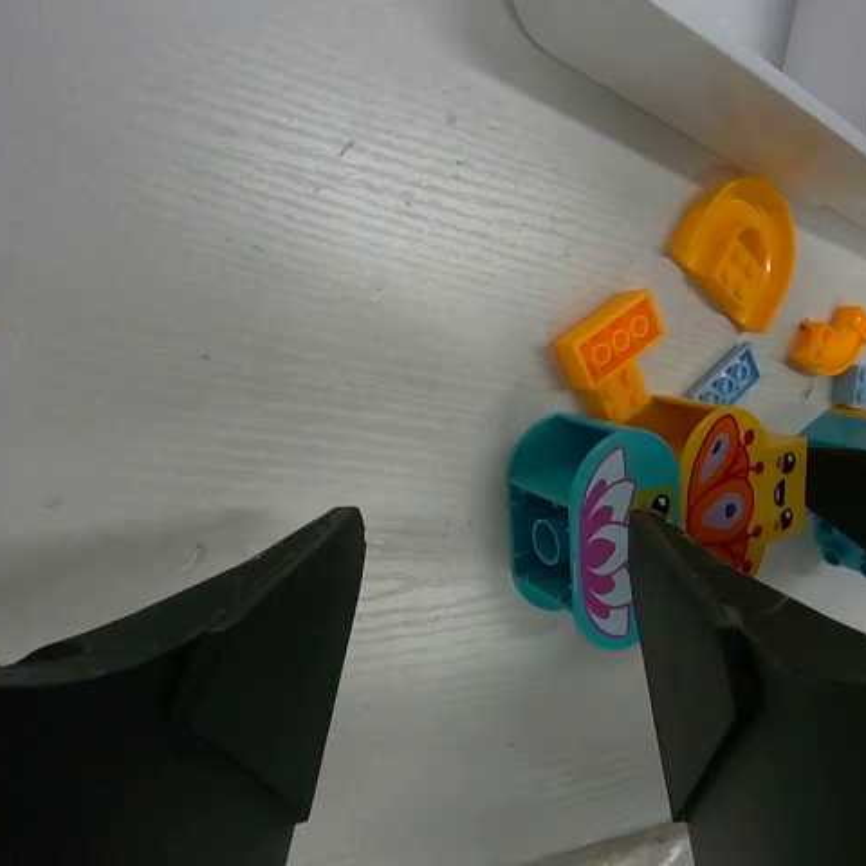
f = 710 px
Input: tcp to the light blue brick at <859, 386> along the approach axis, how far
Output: 11.0 centimetres forward.
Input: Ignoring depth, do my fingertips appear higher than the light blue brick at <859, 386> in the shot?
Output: No.
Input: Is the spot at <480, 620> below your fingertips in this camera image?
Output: Yes.
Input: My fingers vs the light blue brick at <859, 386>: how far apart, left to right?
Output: Best guess: 13.5 centimetres right.
